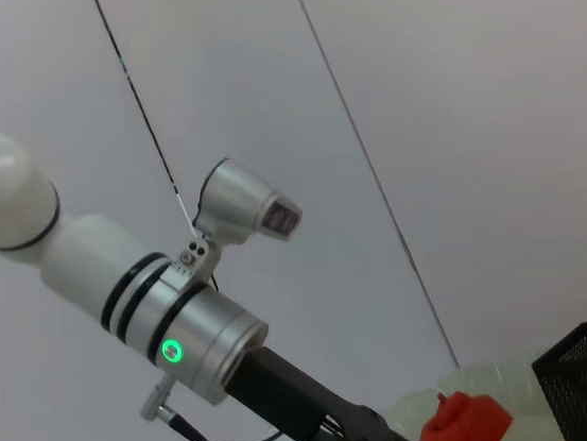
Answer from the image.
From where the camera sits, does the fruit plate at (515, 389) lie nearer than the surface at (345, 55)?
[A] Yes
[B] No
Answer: A
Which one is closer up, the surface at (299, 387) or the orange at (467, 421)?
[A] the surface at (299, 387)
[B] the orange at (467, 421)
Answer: A
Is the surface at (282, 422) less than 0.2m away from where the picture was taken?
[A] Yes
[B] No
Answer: B
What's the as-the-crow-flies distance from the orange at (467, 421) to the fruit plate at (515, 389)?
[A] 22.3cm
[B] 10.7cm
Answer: B
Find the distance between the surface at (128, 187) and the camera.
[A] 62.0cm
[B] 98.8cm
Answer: B
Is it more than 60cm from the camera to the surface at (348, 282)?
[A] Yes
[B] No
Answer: A
